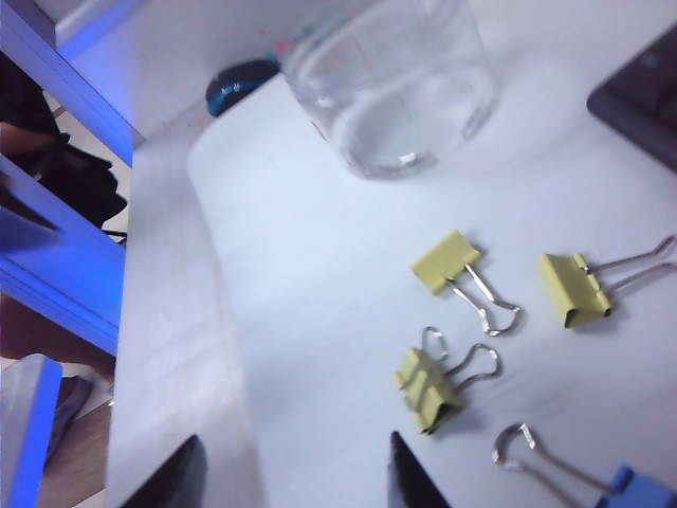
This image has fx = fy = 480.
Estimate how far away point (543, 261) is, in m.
0.173
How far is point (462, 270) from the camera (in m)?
0.199
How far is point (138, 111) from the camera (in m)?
0.627
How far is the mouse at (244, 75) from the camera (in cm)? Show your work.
True span ≈ 8.5 cm
Opposite edges: (206, 103), (267, 60)
Span in pixels = √((267 − 206)² + (103 − 60)²) = 75 px
Distance = focal length × true span / span in pixels = 480 × 8.5 / 75 = 54.4 cm
